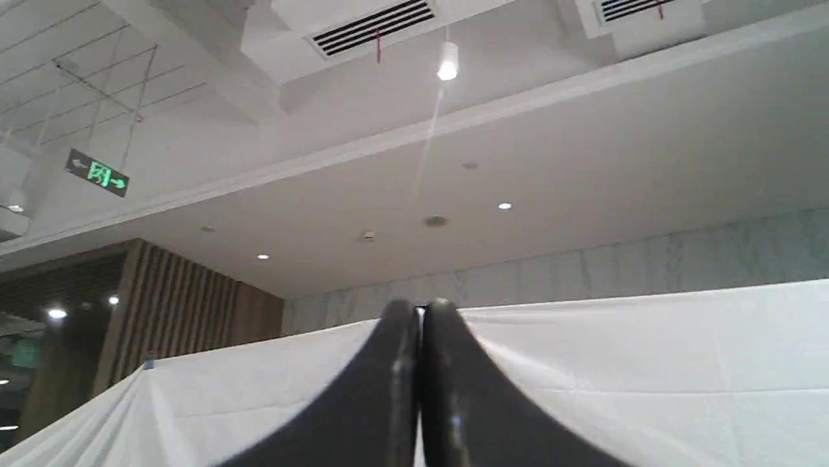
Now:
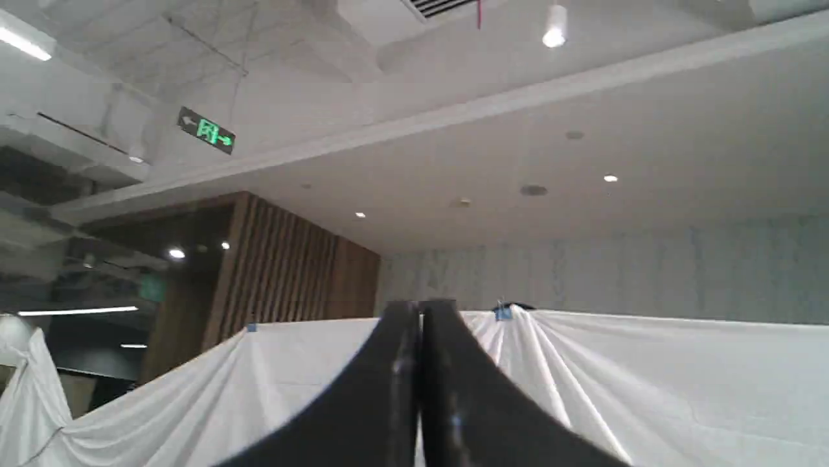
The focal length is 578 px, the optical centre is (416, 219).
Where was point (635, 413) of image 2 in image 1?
[539, 388]
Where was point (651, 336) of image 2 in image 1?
[547, 318]
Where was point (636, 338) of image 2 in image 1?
[535, 321]
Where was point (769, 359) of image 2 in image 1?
[645, 325]
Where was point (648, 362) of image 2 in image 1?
[546, 341]
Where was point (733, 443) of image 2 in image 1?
[623, 402]
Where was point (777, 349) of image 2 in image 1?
[651, 316]
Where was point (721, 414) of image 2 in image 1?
[611, 378]
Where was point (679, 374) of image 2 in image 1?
[573, 348]
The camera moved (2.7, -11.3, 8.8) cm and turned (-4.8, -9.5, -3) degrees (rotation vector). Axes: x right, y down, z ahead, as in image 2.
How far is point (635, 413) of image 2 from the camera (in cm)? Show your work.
Match in image 1: (539, 388)
Lens distortion: small
With the camera's turn undone = (539, 388) rotated by (4.8, 9.5, 3) degrees = (632, 352)
Disparity in y = 352 - 413 = -61 px
Pixels from centre = 352 - 219 = 133 px
Depth = (focal length * move down - pixels from centre * move ahead) / disparity = (578 * (-11.3) - 133 * 8.8) / (-61) = (-6531.4 - 1170.4) / (-61) = -7701.8 / (-61) = 126.3 cm
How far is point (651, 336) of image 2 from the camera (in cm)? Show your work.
Match in image 1: (547, 318)
Lens distortion: small
With the camera's turn undone = (547, 318) rotated by (4.8, 9.5, 3) degrees = (646, 282)
Disparity in y = 282 - 336 = -54 px
Pixels from centre = 282 - 219 = 63 px
Depth = (focal length * move down - pixels from centre * move ahead) / disparity = (578 * (-11.3) - 63 * 8.8) / (-54) = (-6531.4 - 554.4) / (-54) = -7085.8 / (-54) = 131.2 cm
